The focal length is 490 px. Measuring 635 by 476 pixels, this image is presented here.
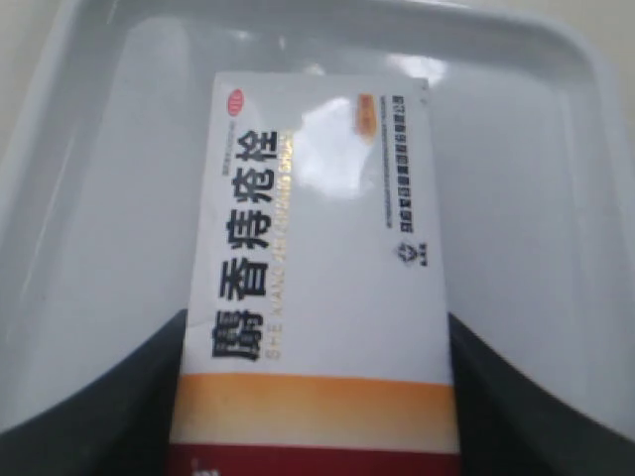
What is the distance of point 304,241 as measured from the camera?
0.330 ft

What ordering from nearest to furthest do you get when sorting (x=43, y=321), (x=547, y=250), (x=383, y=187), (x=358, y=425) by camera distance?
1. (x=358, y=425)
2. (x=383, y=187)
3. (x=43, y=321)
4. (x=547, y=250)

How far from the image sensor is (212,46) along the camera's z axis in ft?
0.565

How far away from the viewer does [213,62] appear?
0.169 m

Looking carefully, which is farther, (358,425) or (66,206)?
(66,206)

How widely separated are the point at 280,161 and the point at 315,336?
1.51 inches

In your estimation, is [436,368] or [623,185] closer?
[436,368]

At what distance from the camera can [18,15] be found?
16.9 cm

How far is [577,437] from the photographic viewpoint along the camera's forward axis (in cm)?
6.8

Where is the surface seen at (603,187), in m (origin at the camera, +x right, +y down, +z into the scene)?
(0.097, -0.009, 0.166)

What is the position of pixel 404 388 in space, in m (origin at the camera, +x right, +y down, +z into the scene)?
(0.016, 0.032, 0.091)

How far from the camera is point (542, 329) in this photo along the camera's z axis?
0.148 meters

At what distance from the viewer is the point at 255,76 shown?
11.5 centimetres

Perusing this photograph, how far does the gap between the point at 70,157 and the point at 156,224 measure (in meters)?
0.034

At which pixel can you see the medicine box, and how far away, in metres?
(317, 258), 0.099 metres

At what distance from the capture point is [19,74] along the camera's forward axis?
16.1cm

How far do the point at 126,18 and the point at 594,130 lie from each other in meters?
0.168

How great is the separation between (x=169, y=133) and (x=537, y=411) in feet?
0.421

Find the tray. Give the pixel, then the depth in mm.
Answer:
[556,198], 166 mm
